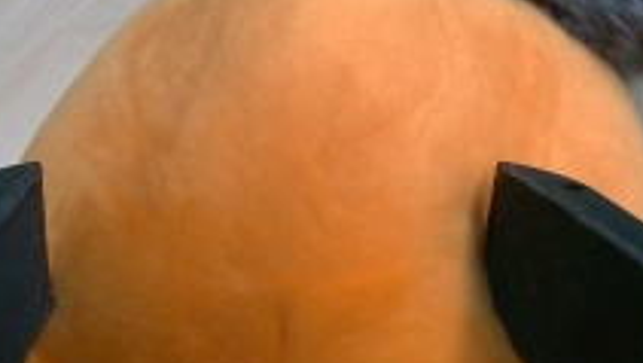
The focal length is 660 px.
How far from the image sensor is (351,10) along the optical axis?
9.8 centimetres

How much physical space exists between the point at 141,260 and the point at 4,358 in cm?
2.4

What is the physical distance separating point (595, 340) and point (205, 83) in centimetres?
5.9

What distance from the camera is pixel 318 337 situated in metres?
0.092

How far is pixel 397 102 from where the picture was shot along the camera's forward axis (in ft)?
0.319

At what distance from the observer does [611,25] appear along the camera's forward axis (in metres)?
0.128

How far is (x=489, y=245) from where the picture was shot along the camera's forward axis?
0.101 m

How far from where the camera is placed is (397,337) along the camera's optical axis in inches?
3.69

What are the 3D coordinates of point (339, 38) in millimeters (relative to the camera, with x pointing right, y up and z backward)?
(2, 21, -96)

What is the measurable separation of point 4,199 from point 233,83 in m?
0.036

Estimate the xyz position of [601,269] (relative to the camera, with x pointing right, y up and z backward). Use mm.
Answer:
(31, -10, -81)

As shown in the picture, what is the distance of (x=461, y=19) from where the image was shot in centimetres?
10.3

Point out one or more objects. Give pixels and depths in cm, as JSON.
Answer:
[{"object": "toy", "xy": [324, 193], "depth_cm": 9.4}]

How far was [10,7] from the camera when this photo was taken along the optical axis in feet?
0.764
